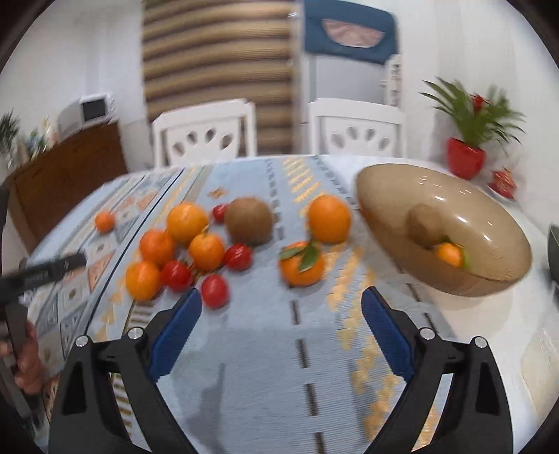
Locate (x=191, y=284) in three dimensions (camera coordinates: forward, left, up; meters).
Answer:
(0.211, 0.094, -0.056)

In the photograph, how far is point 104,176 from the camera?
3.944ft

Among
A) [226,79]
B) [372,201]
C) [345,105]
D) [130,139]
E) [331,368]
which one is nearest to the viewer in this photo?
[331,368]

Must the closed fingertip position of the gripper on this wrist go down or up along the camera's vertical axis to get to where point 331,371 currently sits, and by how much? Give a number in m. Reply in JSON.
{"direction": "down", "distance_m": 0.069}

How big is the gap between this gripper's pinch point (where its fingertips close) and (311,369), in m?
0.072

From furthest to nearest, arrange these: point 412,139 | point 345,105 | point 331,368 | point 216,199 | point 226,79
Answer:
point 226,79
point 412,139
point 345,105
point 216,199
point 331,368

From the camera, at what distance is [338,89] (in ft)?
3.047

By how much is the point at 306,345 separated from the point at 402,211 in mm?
246

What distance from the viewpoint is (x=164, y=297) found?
0.638ft

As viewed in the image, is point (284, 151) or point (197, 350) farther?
point (284, 151)

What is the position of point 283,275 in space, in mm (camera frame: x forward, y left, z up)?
(203, -3, -41)

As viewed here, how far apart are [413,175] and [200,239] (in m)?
0.336

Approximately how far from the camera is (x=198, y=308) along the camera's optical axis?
105 millimetres

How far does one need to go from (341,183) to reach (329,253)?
213 mm

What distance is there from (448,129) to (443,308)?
0.728m

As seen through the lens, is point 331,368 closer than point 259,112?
Yes

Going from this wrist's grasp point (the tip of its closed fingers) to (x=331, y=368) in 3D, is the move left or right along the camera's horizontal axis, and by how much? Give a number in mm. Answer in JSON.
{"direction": "right", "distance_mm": 37}

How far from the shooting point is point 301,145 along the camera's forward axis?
117.5 centimetres

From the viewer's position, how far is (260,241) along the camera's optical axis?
25.2cm

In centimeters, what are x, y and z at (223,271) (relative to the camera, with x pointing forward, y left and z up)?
(22.7, 6.3, -4.4)

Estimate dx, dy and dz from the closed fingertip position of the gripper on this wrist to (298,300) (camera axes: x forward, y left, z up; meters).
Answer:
(0.066, -0.015, -0.028)

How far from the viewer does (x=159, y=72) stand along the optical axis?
1.226 meters

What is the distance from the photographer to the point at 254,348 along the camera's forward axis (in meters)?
0.155

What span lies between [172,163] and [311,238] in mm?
628

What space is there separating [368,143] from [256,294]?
657 millimetres

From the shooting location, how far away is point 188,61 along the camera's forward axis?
1.217 metres

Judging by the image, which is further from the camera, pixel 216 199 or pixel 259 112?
pixel 259 112
